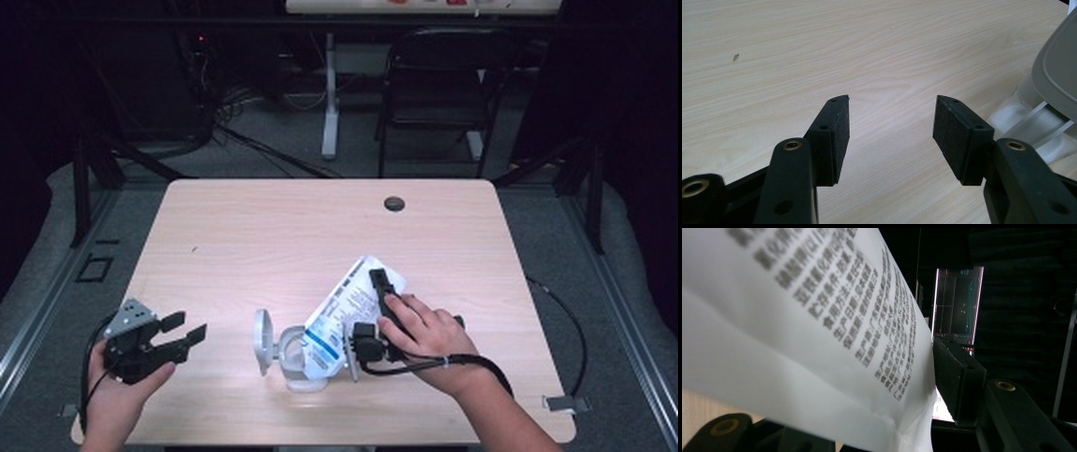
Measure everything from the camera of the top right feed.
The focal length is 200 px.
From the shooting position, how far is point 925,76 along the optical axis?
0.280 meters

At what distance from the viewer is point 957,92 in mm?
268

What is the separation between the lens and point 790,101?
0.759 ft

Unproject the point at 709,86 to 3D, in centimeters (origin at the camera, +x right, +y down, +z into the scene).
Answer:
(-19.6, -2.9, 23.2)

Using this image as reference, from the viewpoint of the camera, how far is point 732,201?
0.065m

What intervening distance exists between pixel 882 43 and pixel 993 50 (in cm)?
19.0

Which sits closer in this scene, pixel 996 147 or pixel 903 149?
pixel 996 147

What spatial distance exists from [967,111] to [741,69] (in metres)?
0.271

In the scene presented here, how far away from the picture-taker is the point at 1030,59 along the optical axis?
333 mm

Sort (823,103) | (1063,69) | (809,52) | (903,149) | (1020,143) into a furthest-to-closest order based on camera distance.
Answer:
(809,52) → (823,103) → (903,149) → (1063,69) → (1020,143)

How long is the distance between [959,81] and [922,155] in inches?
5.17

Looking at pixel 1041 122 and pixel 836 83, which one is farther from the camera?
pixel 836 83

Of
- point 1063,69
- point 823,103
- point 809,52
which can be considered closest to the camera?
point 1063,69

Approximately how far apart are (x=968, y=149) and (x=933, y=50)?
26.5 centimetres

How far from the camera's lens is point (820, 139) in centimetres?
7.9

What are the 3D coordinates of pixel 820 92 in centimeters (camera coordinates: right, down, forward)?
(-7.0, -2.4, 24.4)

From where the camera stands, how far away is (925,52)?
1.022 feet

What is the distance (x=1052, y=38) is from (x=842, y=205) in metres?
0.196

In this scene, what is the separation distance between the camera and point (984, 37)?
0.358 metres

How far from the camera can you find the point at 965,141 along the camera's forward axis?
0.082m

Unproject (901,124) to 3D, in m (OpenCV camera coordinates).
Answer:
(0.026, 0.015, 0.229)

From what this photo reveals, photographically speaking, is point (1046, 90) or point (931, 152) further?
point (931, 152)
